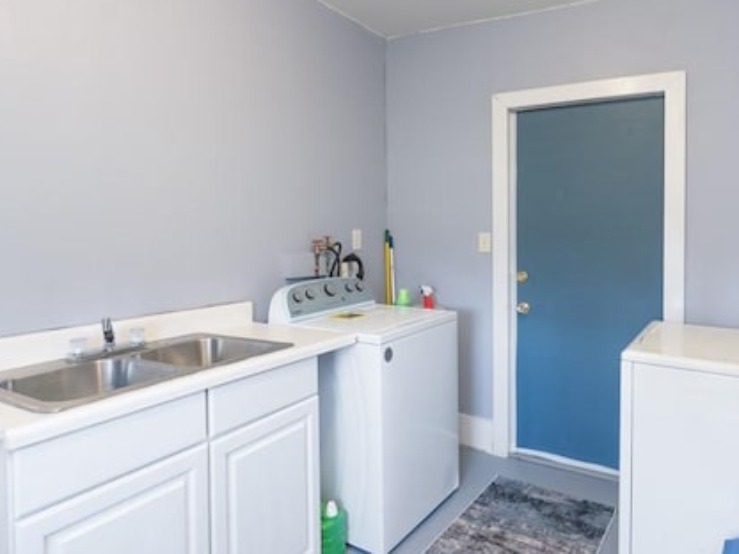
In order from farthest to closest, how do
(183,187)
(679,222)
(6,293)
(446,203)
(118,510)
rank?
1. (446,203)
2. (679,222)
3. (183,187)
4. (6,293)
5. (118,510)

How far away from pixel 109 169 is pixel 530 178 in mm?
2121

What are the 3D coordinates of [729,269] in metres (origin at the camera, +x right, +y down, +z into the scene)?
(1.66, -0.04, 2.42)

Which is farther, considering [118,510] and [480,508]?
[480,508]

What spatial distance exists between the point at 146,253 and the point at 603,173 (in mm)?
2222

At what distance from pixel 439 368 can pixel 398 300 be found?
527 mm

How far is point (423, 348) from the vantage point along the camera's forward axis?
2.34 m

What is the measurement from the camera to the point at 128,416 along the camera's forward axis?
1359 millimetres

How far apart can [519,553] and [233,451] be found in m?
1.31

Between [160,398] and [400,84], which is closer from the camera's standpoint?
[160,398]

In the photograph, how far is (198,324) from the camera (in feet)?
7.00

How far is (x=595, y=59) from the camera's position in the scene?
2622 millimetres

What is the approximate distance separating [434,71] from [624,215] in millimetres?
1357

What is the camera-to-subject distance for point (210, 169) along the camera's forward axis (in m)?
2.18

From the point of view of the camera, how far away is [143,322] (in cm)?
195

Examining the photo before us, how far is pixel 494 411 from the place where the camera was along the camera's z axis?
309 centimetres

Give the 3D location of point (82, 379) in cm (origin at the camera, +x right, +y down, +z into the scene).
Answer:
(-88, 31, 170)

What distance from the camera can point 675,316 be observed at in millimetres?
2528

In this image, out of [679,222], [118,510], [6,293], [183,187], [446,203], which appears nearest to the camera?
[118,510]

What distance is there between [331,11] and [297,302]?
62.0 inches

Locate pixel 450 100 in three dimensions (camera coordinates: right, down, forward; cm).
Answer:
(48, -104, 307)

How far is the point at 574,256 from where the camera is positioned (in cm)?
286

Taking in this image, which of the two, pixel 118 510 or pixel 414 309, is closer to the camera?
pixel 118 510
